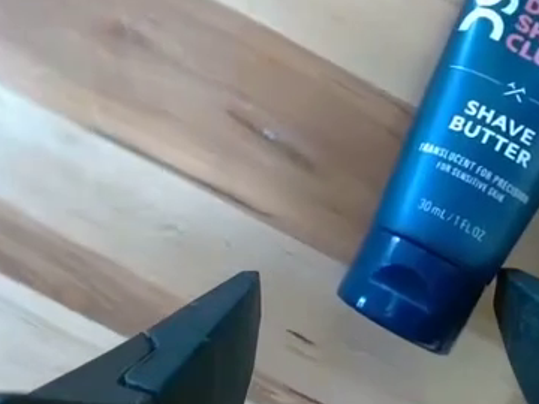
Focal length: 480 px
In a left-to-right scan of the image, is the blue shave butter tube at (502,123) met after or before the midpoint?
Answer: After
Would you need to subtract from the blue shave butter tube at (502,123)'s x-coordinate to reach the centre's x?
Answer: Yes
